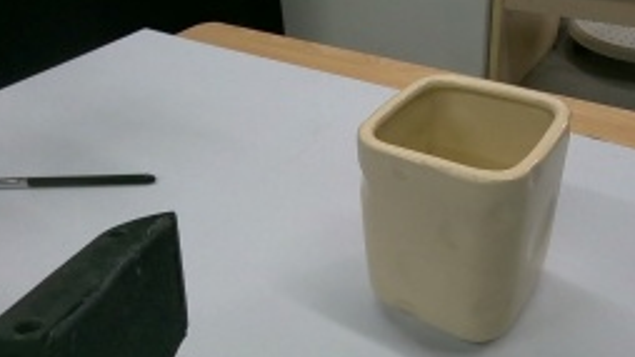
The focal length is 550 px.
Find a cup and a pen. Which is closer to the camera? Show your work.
Cup: at (463, 143), depth: about 29.8 cm
Pen: at (128, 178), depth: about 41.4 cm
Compare the depths: 29.8 < 41.4
Answer: cup
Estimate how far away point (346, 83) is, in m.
0.528
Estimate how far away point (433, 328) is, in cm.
28.8
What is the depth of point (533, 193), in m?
0.226
